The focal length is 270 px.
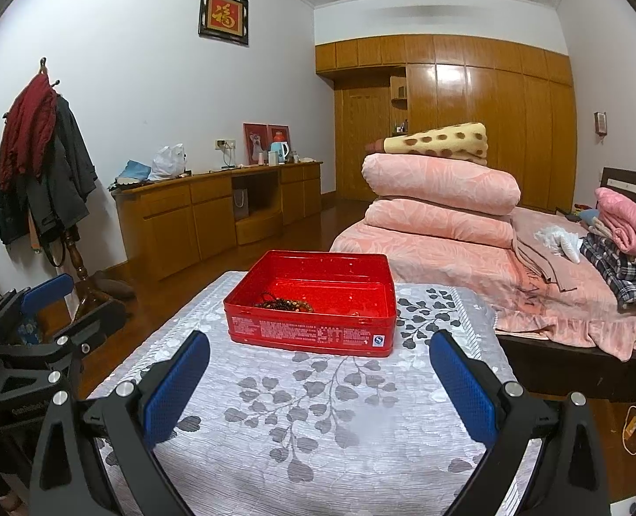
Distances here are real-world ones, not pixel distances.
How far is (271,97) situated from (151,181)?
188.4 centimetres

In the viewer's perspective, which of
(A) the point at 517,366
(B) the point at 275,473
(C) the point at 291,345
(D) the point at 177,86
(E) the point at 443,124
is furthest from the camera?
(E) the point at 443,124

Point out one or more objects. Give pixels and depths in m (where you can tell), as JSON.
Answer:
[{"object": "coat stand", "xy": [76, 258]}, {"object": "box", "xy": [310, 331], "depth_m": 0.352}]

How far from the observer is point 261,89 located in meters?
2.469

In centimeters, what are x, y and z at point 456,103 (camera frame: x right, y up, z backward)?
(165.9, 185.9, -253.7)

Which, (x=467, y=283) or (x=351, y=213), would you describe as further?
(x=351, y=213)

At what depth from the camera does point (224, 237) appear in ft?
6.329

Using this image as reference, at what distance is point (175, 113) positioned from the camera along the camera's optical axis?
1.726 meters

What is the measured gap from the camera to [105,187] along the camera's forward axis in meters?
1.383

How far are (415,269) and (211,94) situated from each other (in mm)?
2281

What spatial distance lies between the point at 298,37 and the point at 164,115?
231.9 cm

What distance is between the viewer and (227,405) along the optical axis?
27.1 cm

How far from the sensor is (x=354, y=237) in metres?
1.002

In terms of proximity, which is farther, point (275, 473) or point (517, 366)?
point (517, 366)

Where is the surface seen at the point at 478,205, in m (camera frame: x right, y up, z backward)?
(0.598, 0.195, -0.862)

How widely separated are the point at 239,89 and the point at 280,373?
2739 mm

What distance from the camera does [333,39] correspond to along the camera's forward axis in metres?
2.896

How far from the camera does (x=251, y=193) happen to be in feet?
7.719
